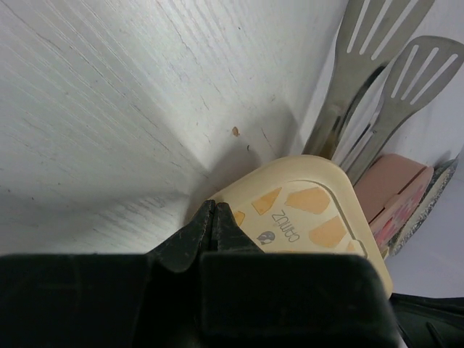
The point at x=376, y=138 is 2.2cm above the work surface.
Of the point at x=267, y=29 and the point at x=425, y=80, the point at x=267, y=29 is lower.
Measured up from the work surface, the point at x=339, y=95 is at 1.9cm.
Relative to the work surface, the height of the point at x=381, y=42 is 3.0cm.
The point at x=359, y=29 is 1.6cm above the work surface.
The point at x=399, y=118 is 2.8cm above the work surface.
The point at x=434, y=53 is 2.4cm above the work surface.
